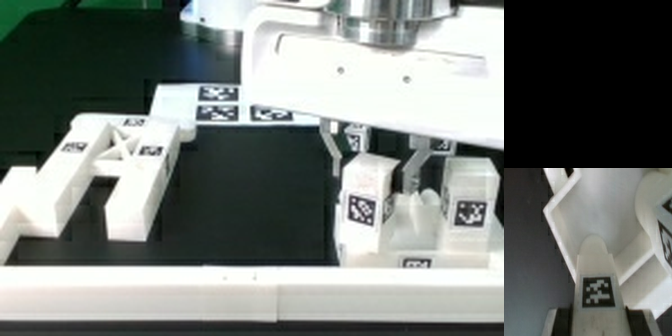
> Tell me which of the white peg seen at x=596, y=273 and the chair seen at x=595, y=201 sits nearer to the lens.
The white peg.
> Any idea how far the white peg seen at x=596, y=273 is from the chair seen at x=595, y=201?
~6.1 cm.
> How much distance separates the camera from pixel x=622, y=196?
~13.5 cm.
> Could you estimate how far pixel x=556, y=279 is from the camera?
~15.6 cm.
